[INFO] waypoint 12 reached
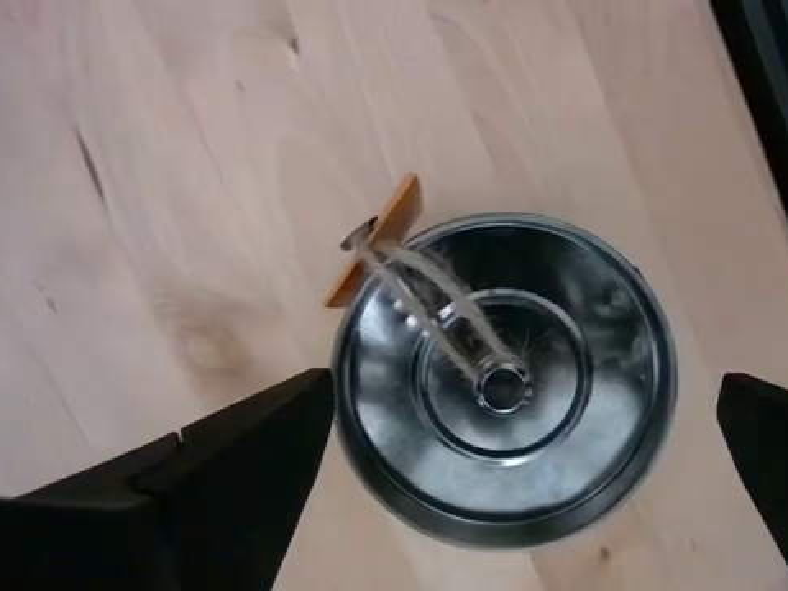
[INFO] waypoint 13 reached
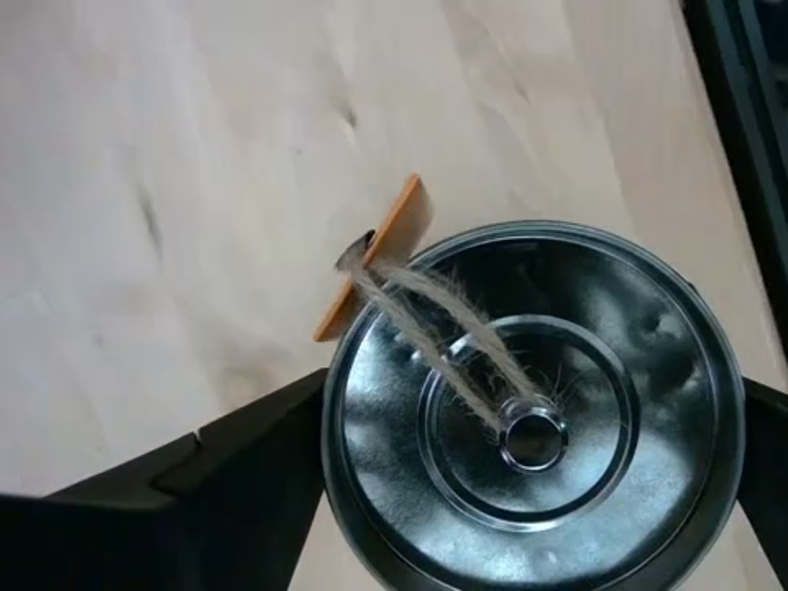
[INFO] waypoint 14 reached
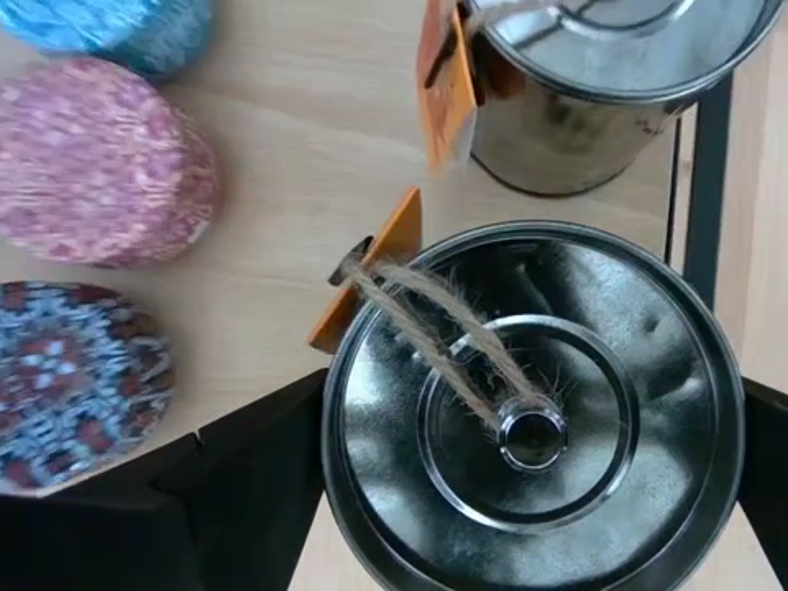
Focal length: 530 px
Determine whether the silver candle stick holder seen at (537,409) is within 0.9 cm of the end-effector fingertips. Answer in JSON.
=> {"result": false}
